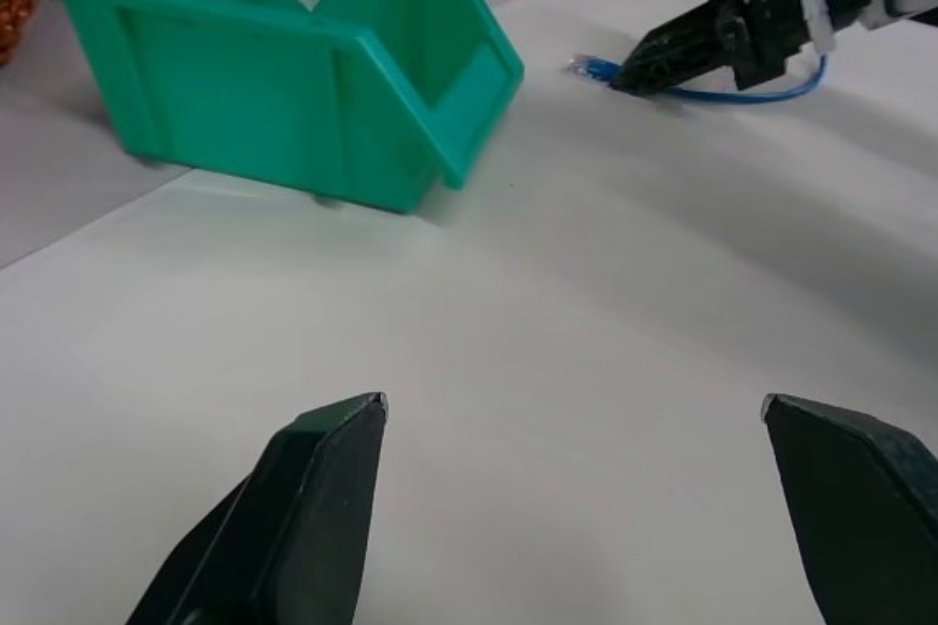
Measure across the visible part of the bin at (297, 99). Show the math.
Real span ≈ 17.1 cm
Opposite edges: (105, 99), (510, 99)
Span in the image = 510 − 105 = 405 px
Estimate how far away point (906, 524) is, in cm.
6.7
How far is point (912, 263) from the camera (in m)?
0.30
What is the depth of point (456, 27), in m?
0.30
